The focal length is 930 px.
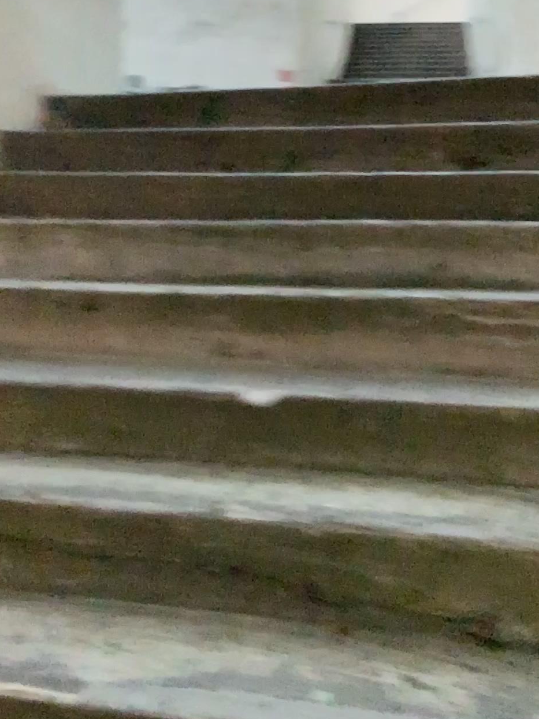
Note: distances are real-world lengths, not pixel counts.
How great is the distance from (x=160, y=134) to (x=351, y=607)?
2069mm

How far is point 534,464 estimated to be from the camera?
1569 millimetres

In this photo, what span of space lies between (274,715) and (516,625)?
14.9 inches

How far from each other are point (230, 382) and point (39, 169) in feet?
5.01

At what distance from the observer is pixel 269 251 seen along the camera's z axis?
2291 millimetres

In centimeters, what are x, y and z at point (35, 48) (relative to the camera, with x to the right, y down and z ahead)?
(-83, -110, 331)

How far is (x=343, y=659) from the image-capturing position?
1.25m

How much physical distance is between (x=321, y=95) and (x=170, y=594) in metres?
2.00

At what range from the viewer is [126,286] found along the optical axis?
2.11 m

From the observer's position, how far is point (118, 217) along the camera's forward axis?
8.67ft

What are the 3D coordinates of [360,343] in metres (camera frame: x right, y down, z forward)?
(0.19, -0.03, 1.94)

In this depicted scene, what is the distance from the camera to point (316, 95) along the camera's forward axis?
118 inches

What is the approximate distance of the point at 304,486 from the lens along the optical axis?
5.15 feet

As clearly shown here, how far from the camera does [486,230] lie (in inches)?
89.6

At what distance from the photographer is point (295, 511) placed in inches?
56.9

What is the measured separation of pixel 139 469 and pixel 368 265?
807 mm

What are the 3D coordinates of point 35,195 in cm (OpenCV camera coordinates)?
(-71, -50, 287)

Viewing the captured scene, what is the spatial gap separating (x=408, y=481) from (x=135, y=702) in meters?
0.61
